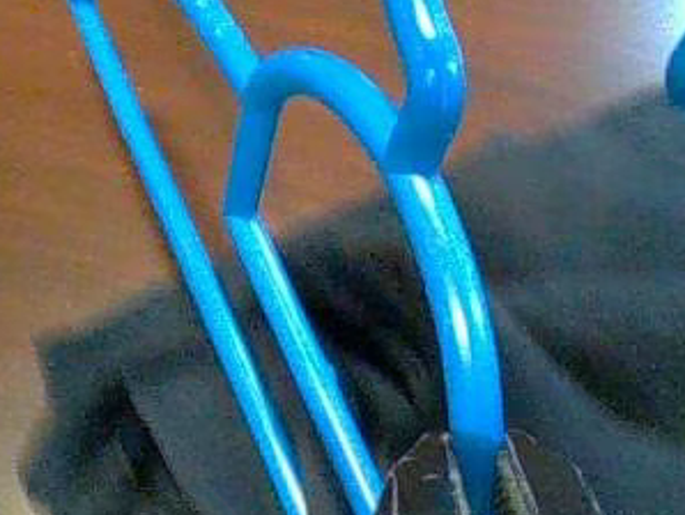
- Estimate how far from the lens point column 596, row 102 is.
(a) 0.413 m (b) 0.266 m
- b
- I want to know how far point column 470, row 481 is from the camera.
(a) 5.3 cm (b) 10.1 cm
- b
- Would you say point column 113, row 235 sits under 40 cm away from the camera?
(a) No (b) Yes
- b
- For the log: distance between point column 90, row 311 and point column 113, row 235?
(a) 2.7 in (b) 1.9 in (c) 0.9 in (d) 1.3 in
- c
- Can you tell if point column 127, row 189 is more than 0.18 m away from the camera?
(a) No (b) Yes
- b
